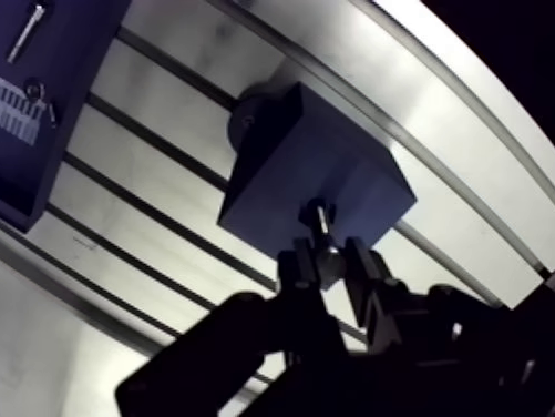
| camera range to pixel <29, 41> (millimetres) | 226 |
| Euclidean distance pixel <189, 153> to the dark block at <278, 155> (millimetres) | 96 |
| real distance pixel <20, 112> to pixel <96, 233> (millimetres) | 111 |
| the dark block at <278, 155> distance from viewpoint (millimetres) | 200 |
